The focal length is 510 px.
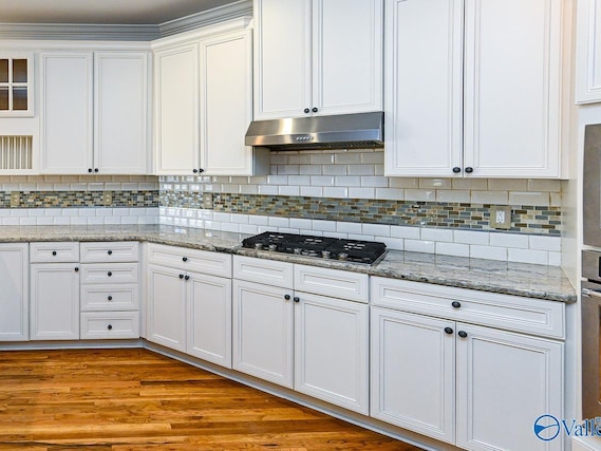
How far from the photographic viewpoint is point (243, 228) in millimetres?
3812

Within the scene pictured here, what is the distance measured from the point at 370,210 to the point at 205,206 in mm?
1489

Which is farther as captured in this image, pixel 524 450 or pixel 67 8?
pixel 67 8

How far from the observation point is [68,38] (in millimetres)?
4244

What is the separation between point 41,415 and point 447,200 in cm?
249

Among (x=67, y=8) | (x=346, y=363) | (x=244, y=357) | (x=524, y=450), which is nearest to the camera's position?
(x=524, y=450)

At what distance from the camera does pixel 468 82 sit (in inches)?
95.3

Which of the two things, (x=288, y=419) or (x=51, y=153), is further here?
(x=51, y=153)

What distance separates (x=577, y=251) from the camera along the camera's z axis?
199 centimetres

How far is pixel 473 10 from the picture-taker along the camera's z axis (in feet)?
7.84

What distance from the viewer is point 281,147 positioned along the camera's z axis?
3454 mm

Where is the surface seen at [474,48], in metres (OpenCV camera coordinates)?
(0.81, -0.83, 2.40)

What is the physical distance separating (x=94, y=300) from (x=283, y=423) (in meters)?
1.81

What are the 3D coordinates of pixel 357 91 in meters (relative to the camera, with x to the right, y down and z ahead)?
(0.31, -0.72, 2.76)

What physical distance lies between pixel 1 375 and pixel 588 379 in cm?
330

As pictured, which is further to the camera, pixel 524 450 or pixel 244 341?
pixel 244 341

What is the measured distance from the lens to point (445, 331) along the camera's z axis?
2.25 m

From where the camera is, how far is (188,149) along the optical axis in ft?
12.2

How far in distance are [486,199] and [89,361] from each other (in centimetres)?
280

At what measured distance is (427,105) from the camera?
100 inches

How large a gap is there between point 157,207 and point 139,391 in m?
1.79

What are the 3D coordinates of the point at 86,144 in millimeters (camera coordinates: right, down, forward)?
(-1654, -627, 3949)

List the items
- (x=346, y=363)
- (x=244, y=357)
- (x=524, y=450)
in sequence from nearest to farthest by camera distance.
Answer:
(x=524, y=450) < (x=346, y=363) < (x=244, y=357)
